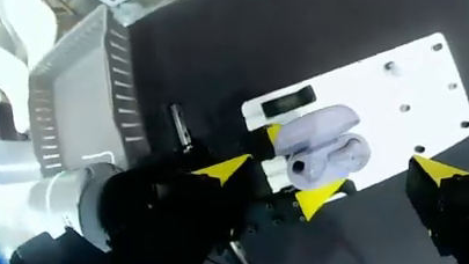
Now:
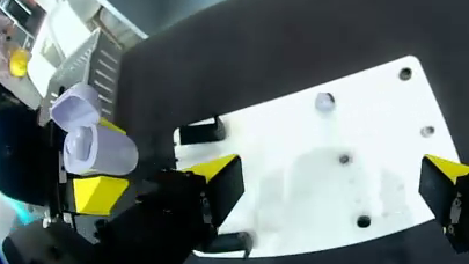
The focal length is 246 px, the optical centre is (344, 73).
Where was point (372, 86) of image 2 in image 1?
[418, 55]
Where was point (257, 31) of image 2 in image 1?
[312, 5]
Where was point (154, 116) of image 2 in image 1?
[201, 93]
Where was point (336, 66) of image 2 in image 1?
[389, 39]
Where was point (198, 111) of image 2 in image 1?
[264, 84]
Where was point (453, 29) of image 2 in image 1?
[463, 14]
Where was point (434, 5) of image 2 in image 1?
out of view
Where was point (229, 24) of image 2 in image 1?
out of view
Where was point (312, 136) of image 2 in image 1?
[381, 94]
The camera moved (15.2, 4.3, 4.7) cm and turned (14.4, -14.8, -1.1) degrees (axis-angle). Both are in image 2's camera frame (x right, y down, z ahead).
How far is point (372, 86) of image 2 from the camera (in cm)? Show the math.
Same point in image 1: (418, 55)
Lens distortion: small
With the camera's turn undone = (418, 55) rotated by (-14.4, 14.8, 1.1) degrees = (497, 122)
Parallax in x = 497 - 372 = 125 px
Pixels from centre = 497 - 344 = 153 px
Depth = (focal length * move right - pixels from centre * move ahead) / parallax = (246 * 15.2 - 153 * 4.7) / 125 = (3739.2 - 719.1) / 125 = 3020.1 / 125 = 24.2 cm
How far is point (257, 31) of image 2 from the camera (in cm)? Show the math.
Same point in image 1: (312, 5)
Lens distortion: small
With the camera's turn undone = (312, 5) rotated by (-14.4, 14.8, 1.1) degrees = (377, 69)
Parallax in x = 377 - 257 = 120 px
Pixels from centre = 377 - 344 = 33 px
Depth = (focal length * move right - pixels from centre * move ahead) / parallax = (246 * 15.2 - 33 * 4.7) / 120 = (3739.2 - 155.1) / 120 = 3584.1 / 120 = 29.9 cm
